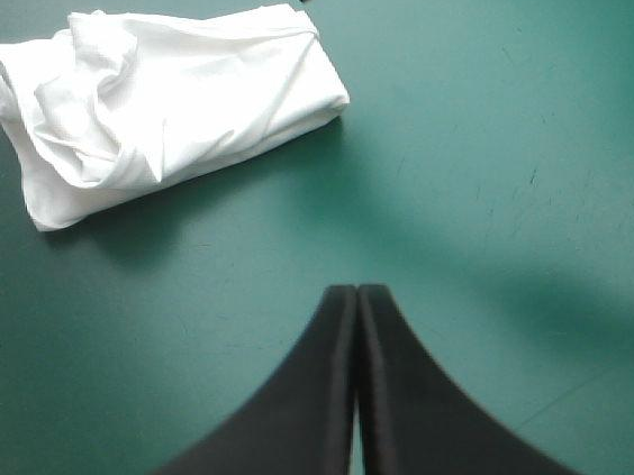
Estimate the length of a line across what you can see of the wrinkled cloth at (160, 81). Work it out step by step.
Actual size ≈ 12.7 cm
Opposite edges: (135, 14), (196, 176)
Size in the image = √((196 − 135)² + (176 − 14)²) = 173 px
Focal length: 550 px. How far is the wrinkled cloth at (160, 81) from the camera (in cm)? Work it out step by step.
Distance from the camera = focal length × actual size ÷ size in the image = 550 × 12.7 ÷ 173 = 40.4 cm
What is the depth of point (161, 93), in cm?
41.1
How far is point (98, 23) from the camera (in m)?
0.405
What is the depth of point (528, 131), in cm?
50.1
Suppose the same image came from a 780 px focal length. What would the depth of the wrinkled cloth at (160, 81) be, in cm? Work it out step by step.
Distance from the camera = focal length × actual size ÷ size in the image = 780 × 12.7 ÷ 173 = 57.3 cm
